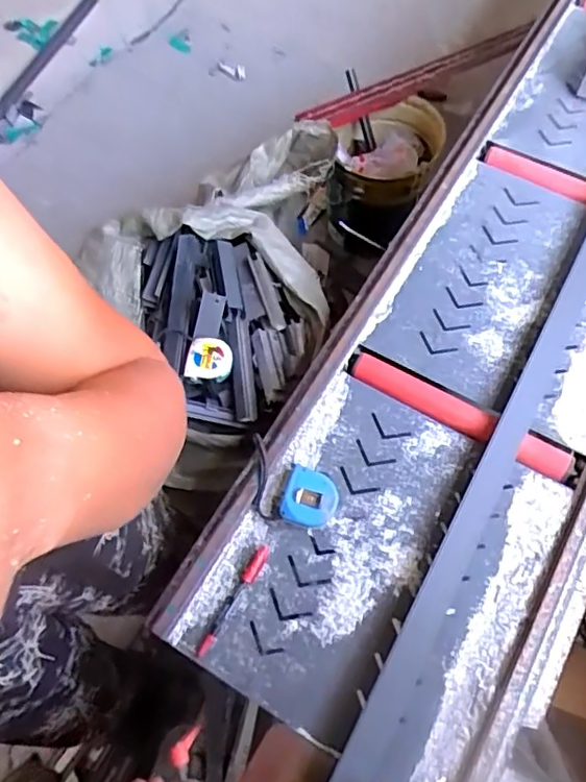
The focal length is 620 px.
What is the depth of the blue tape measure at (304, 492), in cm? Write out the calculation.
Opposite edges: (320, 471), (302, 527)
Physical size ~ 7.1 cm
Size in the image = sqrt((320 - 302)**2 + (527 - 471)**2) = 59 px
Depth = focal length * physical size / size in the image = 620 * 7.1 / 59 = 74.6 cm
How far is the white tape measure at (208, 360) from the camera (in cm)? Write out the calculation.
Opposite edges: (185, 361), (232, 361)
Physical size ~ 7.1 cm
Size in the image = 232 - 185 = 47 px
Depth = focal length * physical size / size in the image = 620 * 7.1 / 47 = 93.7 cm
